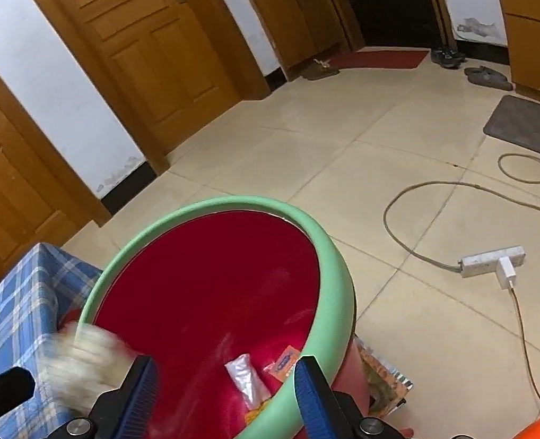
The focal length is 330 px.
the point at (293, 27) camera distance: 212.2 centimetres.
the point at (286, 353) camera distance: 38.0 centimetres.
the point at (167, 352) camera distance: 33.4 centimetres.
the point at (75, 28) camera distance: 129.0 centimetres.
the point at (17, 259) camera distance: 159.6 centimetres.
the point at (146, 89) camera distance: 184.6 centimetres.
